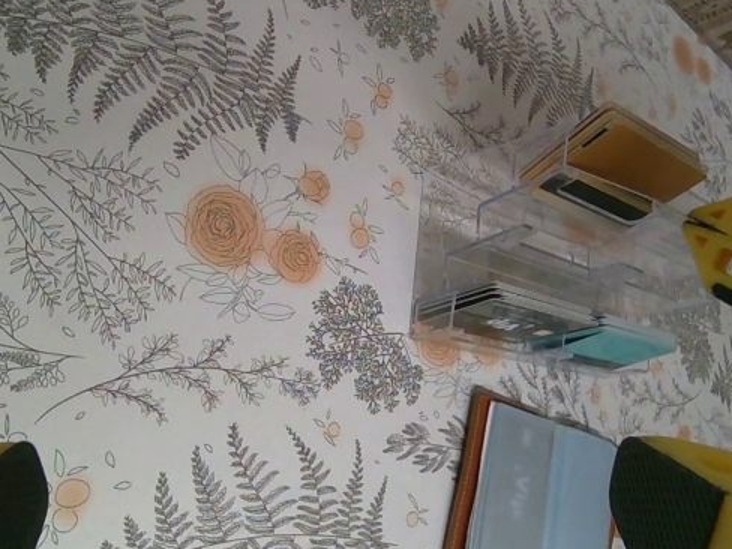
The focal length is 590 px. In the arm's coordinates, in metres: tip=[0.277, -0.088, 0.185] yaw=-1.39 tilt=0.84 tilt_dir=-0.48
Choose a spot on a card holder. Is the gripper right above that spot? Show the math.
Card holder: at (536, 500)
Where the gripper would land: (83, 403)
Error right in the picture ≈ 0.266 m
Error up in the picture ≈ -0.073 m
Picture right, in the arm's axes = (cos(yaw), sin(yaw)) = (cos(-1.39), sin(-1.39)) = (0.180, -0.984)
Picture up, in the arm's axes = (-sin(yaw), cos(yaw)) = (0.984, 0.180)
Move = error right * picture right + error up * picture up = 0.266 * (0.180, -0.984) + (-0.073) * (0.984, 0.180) = (-0.024, -0.275) m
Target = tip + move = (0.277, -0.088) + (-0.024, -0.275) = (0.253, -0.363) m
Length of the move = sqrt((-0.024)^2 + (-0.275)^2) = 0.276 m
Lined up (within 0.02 m)? 0.276 >= 0.02, so no
